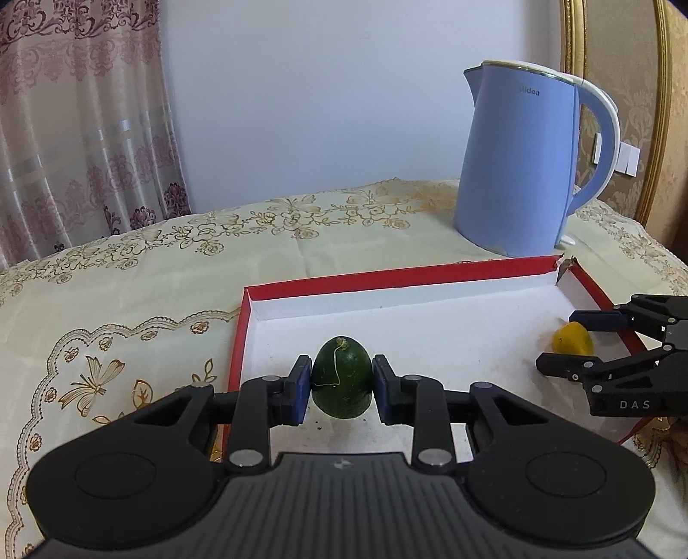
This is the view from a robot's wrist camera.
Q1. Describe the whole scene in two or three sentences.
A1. A black gripper in the foreground holds a dark green oval object over a shallow white tray with a red rim, while a second gripper at the right closes around a small yellow object. The tray sits on a cream tablecloth with gold floral patterns, near a blue kettle. A patterned curtain hangs at the left, in front of a pale wall.

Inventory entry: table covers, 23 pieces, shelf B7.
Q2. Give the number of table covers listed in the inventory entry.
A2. 23 pieces

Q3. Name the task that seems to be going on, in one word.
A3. Grasping

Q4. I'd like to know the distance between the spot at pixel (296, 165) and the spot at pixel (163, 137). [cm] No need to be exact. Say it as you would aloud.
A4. Fifty-three centimetres.

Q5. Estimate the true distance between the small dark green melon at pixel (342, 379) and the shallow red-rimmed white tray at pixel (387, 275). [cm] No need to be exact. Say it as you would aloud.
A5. Fifteen centimetres.

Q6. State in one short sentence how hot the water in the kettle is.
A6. The photo can't show the water's temperature, or whether there is any water inside.

